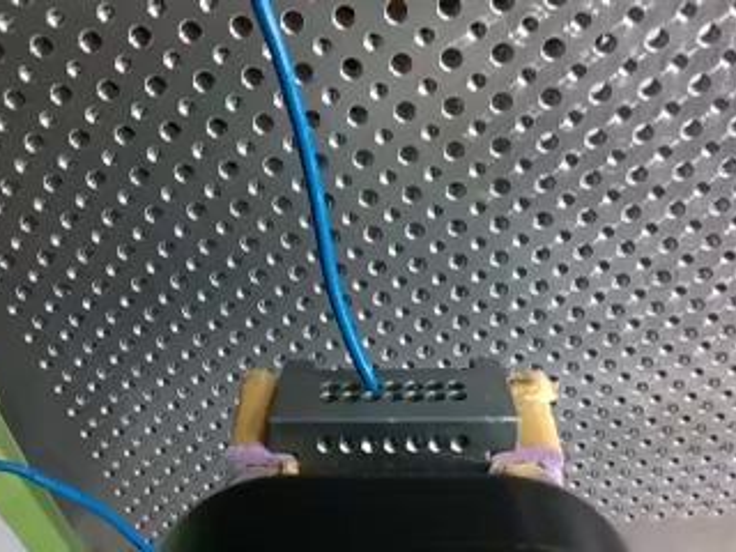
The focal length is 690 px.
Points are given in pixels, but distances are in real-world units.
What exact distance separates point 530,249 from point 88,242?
0.21 meters

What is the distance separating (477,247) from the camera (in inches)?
13.11

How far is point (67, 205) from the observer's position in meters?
0.32

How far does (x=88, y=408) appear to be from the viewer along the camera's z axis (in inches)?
16.11

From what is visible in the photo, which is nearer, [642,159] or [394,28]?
[394,28]

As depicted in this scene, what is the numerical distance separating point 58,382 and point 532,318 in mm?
266

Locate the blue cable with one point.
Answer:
(316, 217)

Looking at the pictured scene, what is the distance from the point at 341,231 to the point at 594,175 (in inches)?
4.64

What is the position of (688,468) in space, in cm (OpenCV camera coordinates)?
(20.5, 12.3, 43.6)

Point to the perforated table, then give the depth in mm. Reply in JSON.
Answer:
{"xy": [642, 231], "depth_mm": 325}

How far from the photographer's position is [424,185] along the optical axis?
311 mm

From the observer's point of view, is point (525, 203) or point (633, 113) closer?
point (633, 113)

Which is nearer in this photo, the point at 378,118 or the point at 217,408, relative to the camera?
the point at 378,118

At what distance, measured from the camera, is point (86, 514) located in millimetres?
477

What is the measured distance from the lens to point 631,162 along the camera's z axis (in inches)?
11.86

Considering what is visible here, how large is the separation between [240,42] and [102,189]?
3.82 inches

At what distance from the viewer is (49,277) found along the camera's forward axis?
1.146 ft

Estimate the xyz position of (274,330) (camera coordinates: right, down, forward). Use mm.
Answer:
(-50, 29, 371)

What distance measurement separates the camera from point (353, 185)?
31.2cm
